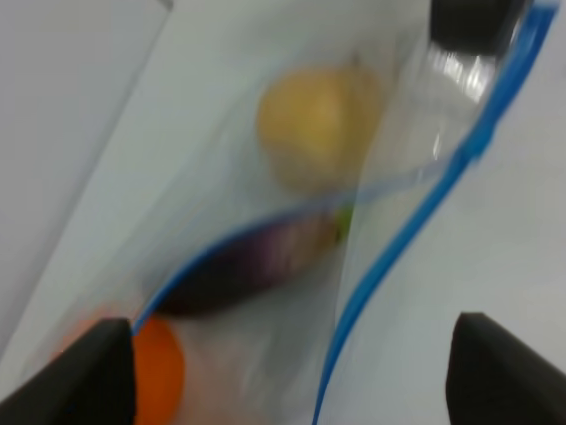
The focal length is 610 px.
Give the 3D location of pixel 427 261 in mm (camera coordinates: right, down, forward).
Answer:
(87, 30, 371)

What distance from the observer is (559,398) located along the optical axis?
8.5cm

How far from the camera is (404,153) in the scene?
408 mm

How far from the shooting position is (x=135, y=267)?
53.4cm

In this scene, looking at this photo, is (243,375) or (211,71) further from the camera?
(211,71)

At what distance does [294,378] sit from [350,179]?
0.141m

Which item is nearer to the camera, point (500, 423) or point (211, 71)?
point (500, 423)

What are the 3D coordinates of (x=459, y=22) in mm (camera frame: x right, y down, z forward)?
(61, -66, 213)

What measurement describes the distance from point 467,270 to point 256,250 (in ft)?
0.431

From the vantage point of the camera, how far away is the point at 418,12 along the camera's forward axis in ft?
1.453

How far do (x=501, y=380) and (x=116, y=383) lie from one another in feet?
0.207

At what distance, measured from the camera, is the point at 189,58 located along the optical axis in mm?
612

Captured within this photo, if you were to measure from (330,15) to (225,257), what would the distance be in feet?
0.754

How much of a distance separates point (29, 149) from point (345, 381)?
0.386m

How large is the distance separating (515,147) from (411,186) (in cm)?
6.6

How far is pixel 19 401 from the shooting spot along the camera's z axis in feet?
0.275

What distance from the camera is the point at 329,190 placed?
17.00 inches

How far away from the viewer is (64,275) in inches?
23.38

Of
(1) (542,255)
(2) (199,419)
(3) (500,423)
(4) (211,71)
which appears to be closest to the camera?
(3) (500,423)

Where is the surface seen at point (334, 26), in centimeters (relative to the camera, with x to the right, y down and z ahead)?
(4.2, -15.2, 49.6)

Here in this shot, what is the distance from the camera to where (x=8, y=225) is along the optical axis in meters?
0.584

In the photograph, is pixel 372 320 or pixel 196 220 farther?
pixel 196 220

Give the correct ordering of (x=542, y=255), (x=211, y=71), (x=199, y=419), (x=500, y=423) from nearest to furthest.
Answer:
1. (x=500, y=423)
2. (x=542, y=255)
3. (x=199, y=419)
4. (x=211, y=71)
